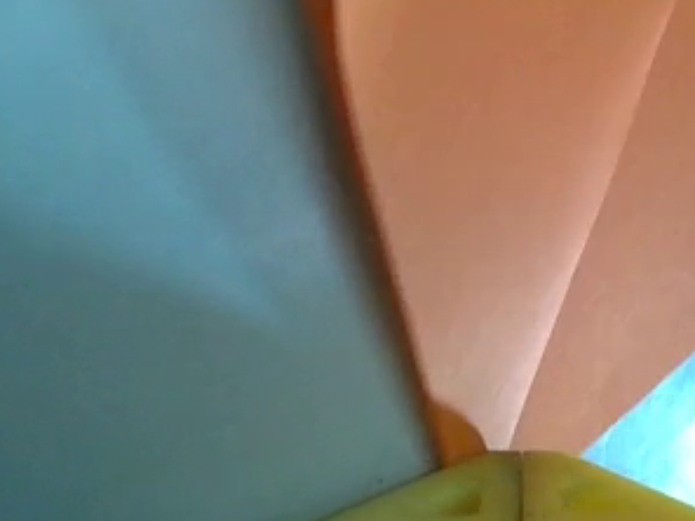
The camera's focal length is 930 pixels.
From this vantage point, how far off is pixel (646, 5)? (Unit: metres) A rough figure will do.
About 0.09 m from the camera.
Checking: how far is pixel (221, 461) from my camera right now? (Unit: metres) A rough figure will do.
0.08 m, roughly.
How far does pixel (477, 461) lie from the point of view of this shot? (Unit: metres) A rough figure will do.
0.09 m from the camera.
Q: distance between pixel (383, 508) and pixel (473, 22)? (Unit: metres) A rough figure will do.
About 0.04 m, straight-line.
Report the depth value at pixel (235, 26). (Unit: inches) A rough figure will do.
I'd say 3 in.
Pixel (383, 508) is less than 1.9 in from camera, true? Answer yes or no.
No.
